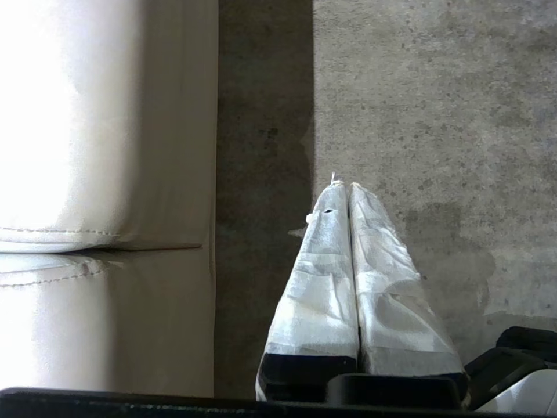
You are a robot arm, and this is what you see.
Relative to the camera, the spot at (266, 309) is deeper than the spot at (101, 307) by 39.1 cm.
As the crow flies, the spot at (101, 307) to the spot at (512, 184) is 61.9 cm.
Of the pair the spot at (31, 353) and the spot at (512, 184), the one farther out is the spot at (512, 184).
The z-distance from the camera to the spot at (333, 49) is 63.4 cm.
